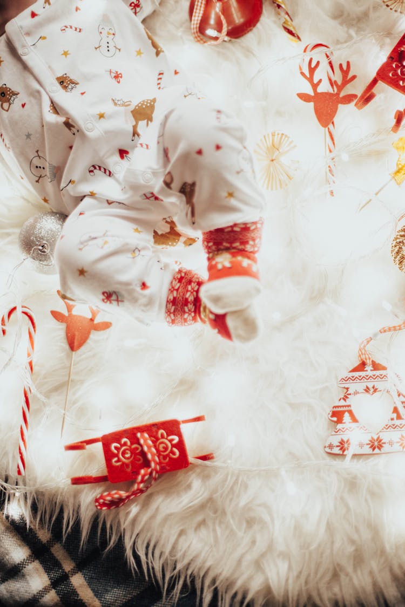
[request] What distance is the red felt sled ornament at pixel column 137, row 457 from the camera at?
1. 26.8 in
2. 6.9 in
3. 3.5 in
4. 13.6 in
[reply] 1.
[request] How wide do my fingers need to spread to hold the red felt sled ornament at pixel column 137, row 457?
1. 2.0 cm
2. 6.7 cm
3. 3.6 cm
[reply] 2.
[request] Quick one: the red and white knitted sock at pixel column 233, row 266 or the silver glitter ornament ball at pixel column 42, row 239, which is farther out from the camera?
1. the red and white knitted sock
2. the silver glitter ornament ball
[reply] 2.
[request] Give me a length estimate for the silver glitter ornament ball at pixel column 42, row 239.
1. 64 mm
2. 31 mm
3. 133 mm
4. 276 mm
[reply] 1.
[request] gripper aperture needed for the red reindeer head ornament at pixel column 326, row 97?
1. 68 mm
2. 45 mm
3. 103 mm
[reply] 1.
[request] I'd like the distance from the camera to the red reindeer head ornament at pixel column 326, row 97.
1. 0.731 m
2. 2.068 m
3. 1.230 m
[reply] 1.
